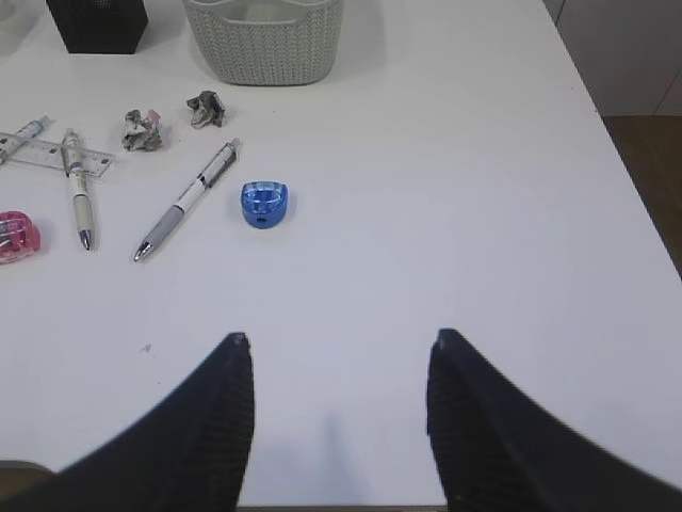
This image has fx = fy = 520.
- fingertips to the blue sharpener along approach axis: 0.29 meters
- the blue sharpener lateral position vs fingertips: 0.05 meters to the left
